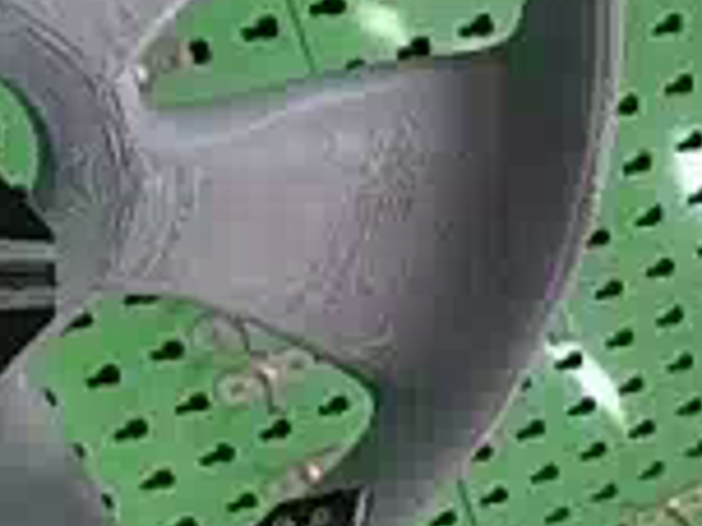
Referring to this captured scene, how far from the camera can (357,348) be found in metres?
0.257

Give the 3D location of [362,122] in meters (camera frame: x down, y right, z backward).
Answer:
(-0.032, 0.003, -0.229)

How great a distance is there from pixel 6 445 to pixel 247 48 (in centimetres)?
50.7

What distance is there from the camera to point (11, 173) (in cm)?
69.5

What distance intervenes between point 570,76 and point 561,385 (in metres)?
0.646

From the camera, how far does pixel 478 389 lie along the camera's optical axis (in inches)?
9.94

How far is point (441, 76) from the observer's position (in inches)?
9.33

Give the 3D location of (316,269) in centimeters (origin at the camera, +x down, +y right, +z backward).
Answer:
(0.2, -0.8, -23.9)

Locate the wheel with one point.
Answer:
(399, 205)

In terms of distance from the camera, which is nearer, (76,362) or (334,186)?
(334,186)

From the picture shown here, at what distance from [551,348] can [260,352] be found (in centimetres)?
24.4

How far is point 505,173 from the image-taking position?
0.245 metres

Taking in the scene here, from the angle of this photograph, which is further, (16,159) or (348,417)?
(348,417)

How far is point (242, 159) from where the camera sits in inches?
8.20

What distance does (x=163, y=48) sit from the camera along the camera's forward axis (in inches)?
27.02

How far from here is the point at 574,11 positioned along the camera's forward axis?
223 mm

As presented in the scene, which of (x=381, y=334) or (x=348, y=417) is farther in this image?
(x=348, y=417)
